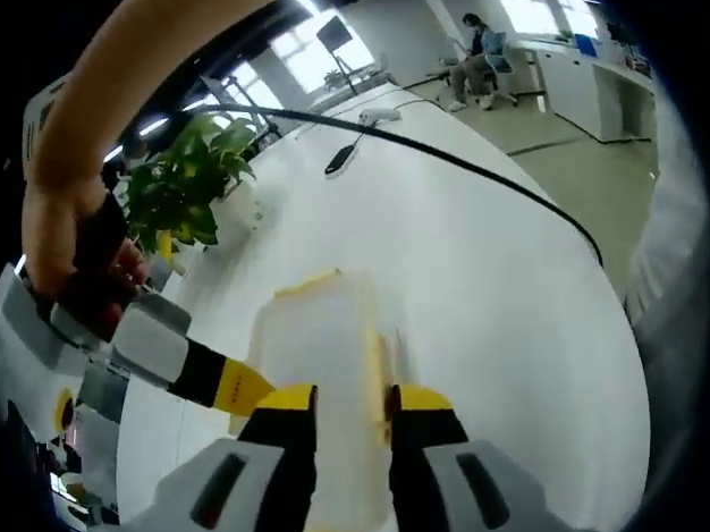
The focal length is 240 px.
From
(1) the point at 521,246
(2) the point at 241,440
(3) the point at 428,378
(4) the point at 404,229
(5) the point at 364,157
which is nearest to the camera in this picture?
(2) the point at 241,440

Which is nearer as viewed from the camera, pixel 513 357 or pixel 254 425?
pixel 254 425

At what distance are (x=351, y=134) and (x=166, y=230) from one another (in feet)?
1.86

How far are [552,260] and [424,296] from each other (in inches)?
5.11

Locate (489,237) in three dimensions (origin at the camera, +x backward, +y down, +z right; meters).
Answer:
(-0.211, -0.029, 0.134)

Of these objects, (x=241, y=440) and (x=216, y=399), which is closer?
(x=241, y=440)

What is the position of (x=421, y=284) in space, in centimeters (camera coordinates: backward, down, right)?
(-22.0, 1.7, 6.3)

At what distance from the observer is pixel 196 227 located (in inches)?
15.08

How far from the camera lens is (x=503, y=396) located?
12.5cm

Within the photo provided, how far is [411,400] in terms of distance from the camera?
0.280ft

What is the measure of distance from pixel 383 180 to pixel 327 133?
0.61 meters

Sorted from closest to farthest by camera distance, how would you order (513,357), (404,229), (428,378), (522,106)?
(513,357) < (428,378) < (404,229) < (522,106)

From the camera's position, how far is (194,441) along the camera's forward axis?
8.58 inches

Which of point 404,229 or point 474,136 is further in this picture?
point 474,136

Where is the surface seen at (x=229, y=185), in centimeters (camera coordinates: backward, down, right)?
(-44.6, -17.7, -27.0)

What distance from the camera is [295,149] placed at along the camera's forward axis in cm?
92.0

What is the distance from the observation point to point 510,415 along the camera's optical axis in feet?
0.37

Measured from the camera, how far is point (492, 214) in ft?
0.74

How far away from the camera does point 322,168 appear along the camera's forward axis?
0.56 m

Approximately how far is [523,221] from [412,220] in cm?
13.3

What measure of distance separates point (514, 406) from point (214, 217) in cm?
54.3

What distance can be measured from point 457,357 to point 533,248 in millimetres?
125

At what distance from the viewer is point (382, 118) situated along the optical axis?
58.4 centimetres
